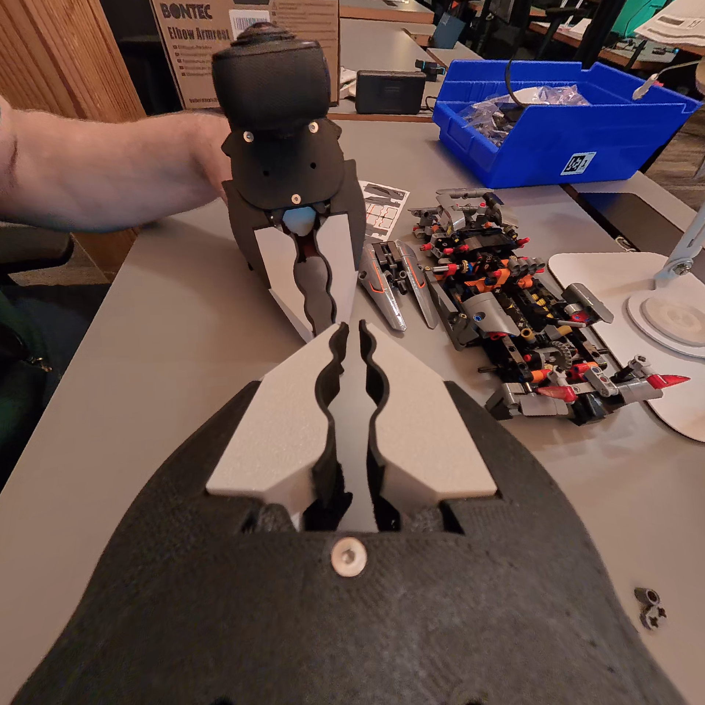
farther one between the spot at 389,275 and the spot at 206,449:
The spot at 389,275.
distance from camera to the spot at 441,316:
28.2 centimeters.
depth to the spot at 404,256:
30.6 centimeters.
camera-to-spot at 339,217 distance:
21.1 centimeters.
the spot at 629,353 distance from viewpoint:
26.7 centimeters.
